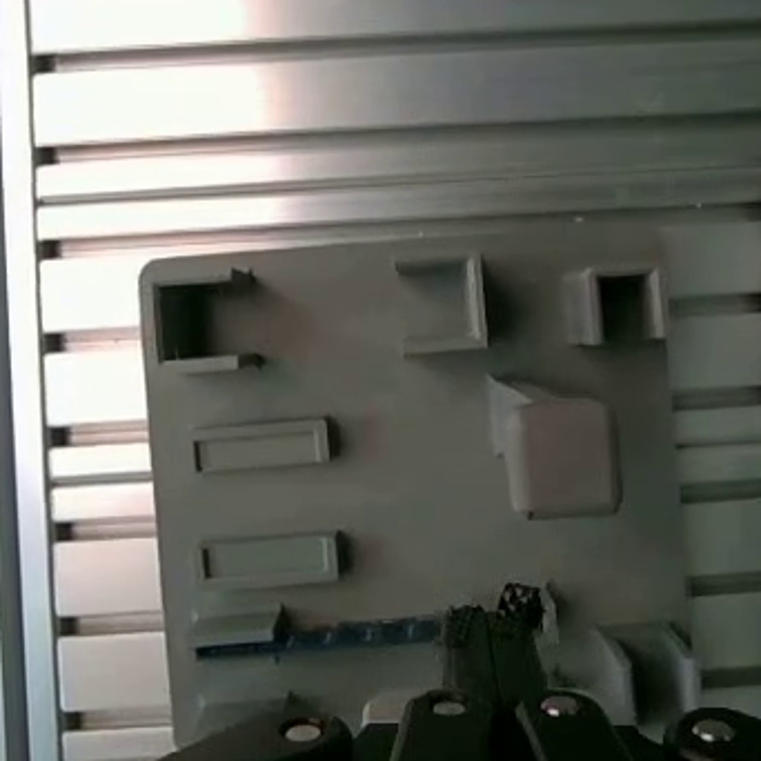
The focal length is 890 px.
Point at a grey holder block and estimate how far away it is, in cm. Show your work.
Pixel: (555, 443)
Opposite edges: (551, 395), (558, 518)
Apparent span = √((558 − 551)² + (518 − 395)²) = 123 px
Physical span ≈ 3.2 cm
Distance from the camera = focal length × physical span ÷ apparent span = 890 × 3.2 ÷ 123 = 23.2 cm
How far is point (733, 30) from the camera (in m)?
0.384
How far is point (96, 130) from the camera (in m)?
0.376
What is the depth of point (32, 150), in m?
0.376
